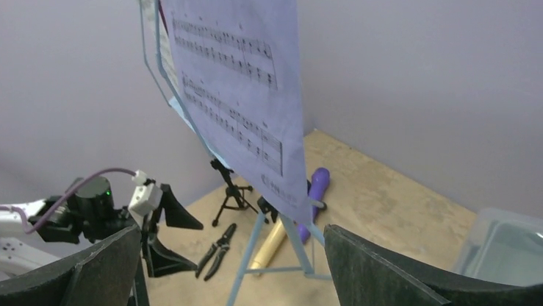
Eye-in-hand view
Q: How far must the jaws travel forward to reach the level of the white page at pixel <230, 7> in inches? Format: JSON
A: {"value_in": 3.4}
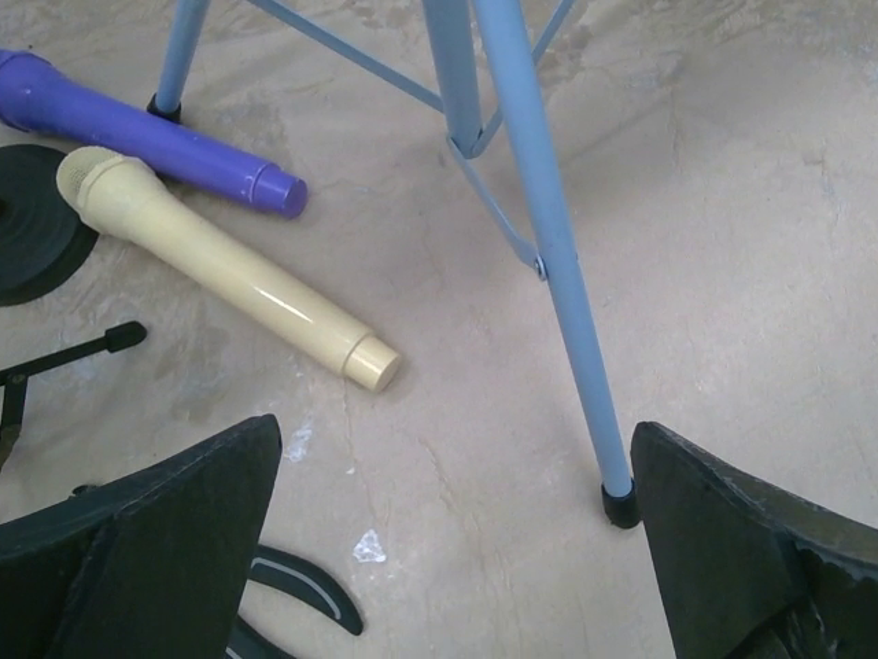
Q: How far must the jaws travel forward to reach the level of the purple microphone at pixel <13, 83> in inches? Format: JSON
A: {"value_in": 11.0}
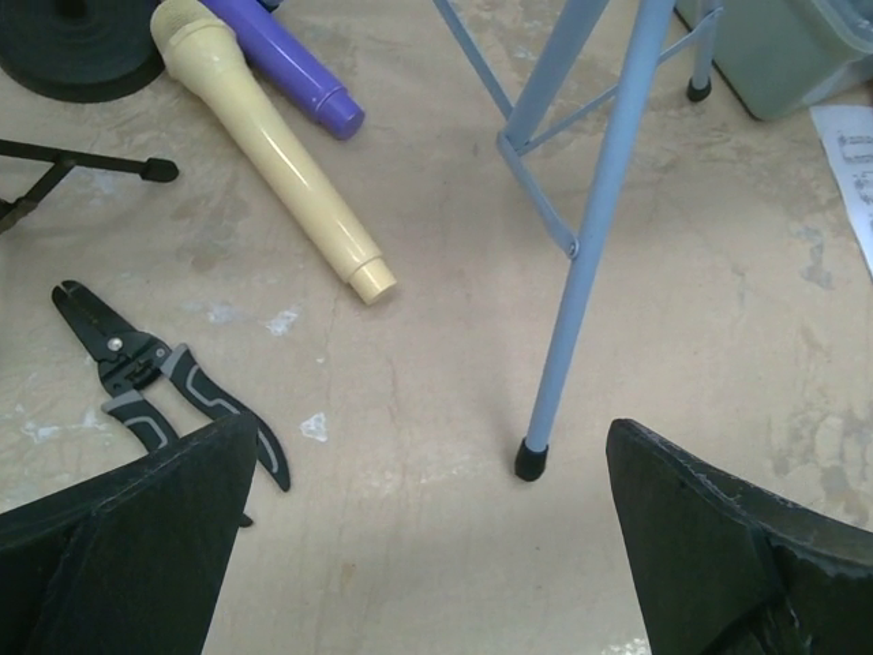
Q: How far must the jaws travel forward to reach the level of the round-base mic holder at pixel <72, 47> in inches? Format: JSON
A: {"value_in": 12.0}
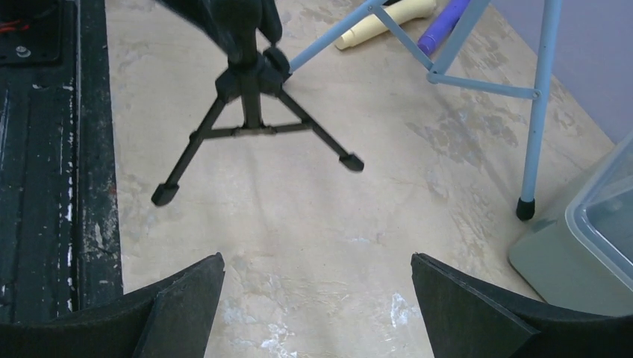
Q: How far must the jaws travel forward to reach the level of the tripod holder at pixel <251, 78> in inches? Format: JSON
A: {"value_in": 4.1}
